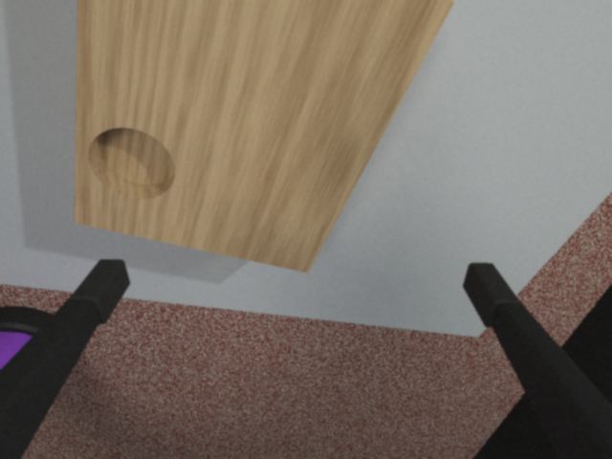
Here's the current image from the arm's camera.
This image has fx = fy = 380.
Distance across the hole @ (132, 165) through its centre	4.3 centimeters
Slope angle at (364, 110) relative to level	0 deg
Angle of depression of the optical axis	50 deg
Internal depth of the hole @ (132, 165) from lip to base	1.5 centimeters
